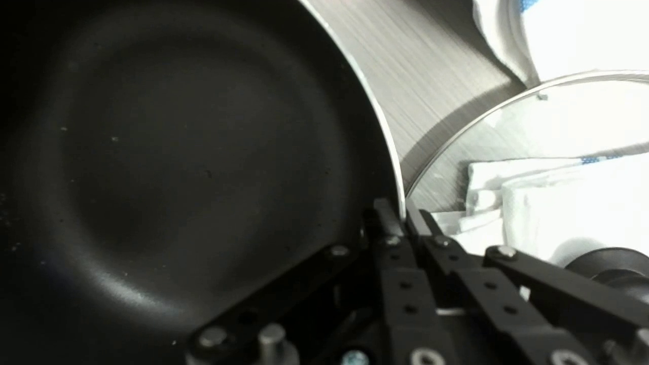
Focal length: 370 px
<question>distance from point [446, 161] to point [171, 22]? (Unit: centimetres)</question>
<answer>18.5 cm.</answer>
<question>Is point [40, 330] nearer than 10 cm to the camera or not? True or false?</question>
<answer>False.</answer>
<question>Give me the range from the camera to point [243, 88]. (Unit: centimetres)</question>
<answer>22.8 cm.</answer>
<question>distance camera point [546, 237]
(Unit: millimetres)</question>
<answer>223 mm.</answer>
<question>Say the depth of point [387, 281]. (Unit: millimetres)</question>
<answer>101 mm.</answer>
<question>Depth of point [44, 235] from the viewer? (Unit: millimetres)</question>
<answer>241 mm.</answer>
